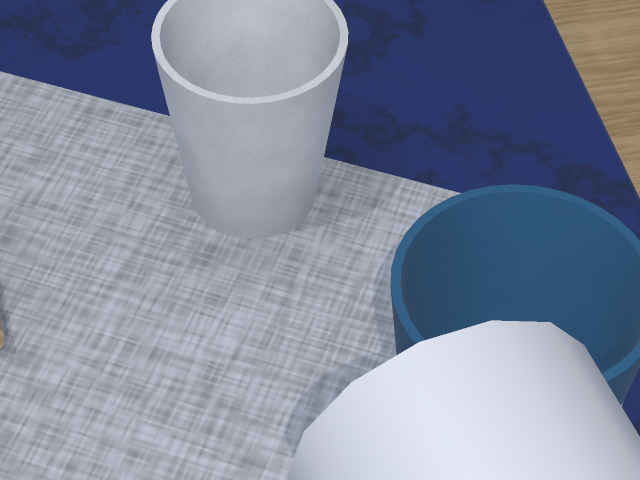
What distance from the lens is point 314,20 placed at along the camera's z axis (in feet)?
2.006

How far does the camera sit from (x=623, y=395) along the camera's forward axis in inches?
18.97

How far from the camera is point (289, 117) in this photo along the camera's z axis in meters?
0.578

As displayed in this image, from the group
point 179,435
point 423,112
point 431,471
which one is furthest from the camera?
point 423,112

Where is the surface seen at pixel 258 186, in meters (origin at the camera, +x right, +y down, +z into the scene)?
(-0.023, -0.020, 0.608)

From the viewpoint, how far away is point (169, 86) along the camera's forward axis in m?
0.582

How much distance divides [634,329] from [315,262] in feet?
0.556

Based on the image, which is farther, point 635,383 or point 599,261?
point 635,383

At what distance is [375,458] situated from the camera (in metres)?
0.238

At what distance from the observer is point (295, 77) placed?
0.635m

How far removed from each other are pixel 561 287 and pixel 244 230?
15.3 cm

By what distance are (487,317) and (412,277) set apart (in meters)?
0.051

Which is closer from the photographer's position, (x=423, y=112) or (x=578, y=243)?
(x=578, y=243)

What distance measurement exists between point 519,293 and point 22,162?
0.231m

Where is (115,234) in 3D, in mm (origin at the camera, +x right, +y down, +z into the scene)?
(-79, -2, 638)

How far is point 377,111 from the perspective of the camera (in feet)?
2.246

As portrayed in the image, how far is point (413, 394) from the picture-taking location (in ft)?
0.787

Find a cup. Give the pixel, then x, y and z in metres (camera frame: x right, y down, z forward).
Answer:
(256, 138), at (-0.023, -0.036, 0.583)
